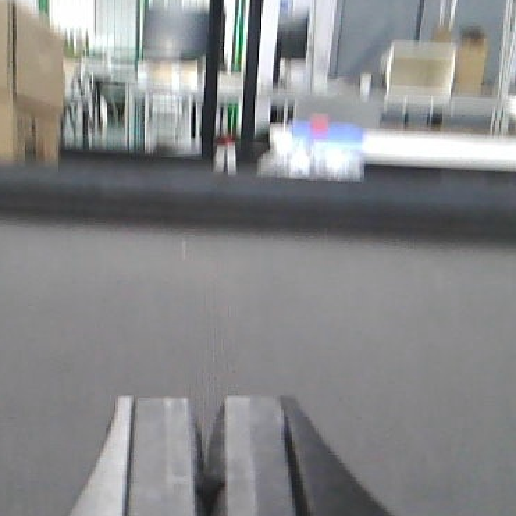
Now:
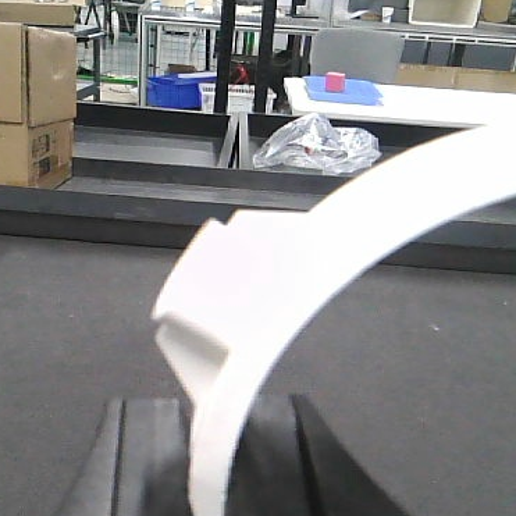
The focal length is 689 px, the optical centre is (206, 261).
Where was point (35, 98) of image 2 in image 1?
[20, 69]
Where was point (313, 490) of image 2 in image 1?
on the gripper
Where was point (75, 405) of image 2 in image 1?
[58, 329]
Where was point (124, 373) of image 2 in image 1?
[111, 307]
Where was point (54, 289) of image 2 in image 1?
[38, 250]
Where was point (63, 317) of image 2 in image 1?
[46, 269]
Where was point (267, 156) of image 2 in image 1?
hidden
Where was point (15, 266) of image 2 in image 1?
out of view
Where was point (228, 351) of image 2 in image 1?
out of view
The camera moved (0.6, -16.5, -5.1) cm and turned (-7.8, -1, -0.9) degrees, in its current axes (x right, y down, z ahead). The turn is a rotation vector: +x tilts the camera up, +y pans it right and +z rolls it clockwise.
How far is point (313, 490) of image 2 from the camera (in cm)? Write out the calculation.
In image 1: it moves with the camera, so can't triangulate
Depth by eye ≈ 8.6 cm
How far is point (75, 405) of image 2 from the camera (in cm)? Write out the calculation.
In image 1: (58, 329)
Lens distortion: small
Corrected for the turn = (58, 329) rotated by (7.8, 1, 0.9) degrees = (71, 233)
Disparity in y = 233 − 405 = -172 px
Pixels from centre = 233 − 261 = -28 px
Depth = (focal length × move down − pixels from centre × move ahead) ÷ disparity = (689 × (-16.5) − (-28) × (-5.1)) ÷ (-172) = (-11368.5 − 142.8) ÷ (-172) = -11511.3 ÷ (-172) = 66.9 cm
